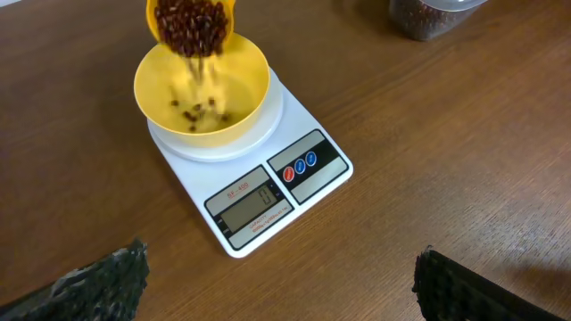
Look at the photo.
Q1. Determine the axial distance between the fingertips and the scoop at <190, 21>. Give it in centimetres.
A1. 17.0cm

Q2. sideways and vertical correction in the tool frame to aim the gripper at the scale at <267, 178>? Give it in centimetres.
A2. left: 1.8cm, down: 7.1cm

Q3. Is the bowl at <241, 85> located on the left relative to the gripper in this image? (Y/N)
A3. Y

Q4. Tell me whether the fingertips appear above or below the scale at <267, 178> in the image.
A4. below

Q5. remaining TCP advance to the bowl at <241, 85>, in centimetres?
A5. 23.9cm

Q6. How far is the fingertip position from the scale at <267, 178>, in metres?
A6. 0.194m

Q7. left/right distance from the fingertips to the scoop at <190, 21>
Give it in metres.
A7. left: 0.071m

